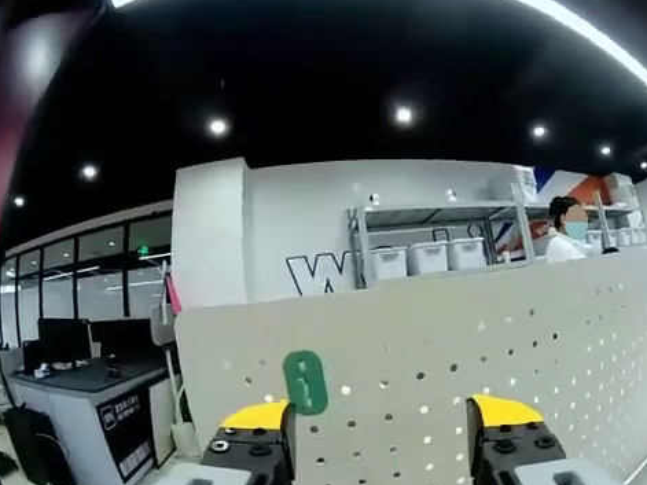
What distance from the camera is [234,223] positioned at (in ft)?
8.079

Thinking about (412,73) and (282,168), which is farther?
(282,168)

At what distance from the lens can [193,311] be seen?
18.2 centimetres

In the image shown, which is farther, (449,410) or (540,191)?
(540,191)

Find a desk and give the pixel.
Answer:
(85,384)

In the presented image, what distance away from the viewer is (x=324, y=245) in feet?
8.922

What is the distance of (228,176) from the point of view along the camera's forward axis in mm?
2575

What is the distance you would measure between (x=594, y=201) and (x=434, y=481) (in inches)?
195.45

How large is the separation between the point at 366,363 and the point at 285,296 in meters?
2.475

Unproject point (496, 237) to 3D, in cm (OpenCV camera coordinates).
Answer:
(187.0, -8.9, 276.7)

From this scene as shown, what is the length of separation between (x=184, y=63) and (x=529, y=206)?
11.008ft

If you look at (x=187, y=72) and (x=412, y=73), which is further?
(x=412, y=73)

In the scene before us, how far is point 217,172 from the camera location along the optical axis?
101.71 inches

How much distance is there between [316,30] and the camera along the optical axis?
69.98 inches

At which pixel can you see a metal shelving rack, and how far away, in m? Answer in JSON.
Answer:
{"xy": [524, 220], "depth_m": 2.114}

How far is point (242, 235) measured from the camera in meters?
2.448

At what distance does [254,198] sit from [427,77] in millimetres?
1991

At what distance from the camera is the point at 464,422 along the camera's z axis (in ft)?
0.539

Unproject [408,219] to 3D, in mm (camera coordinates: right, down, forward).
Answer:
(740, -211, 2468)
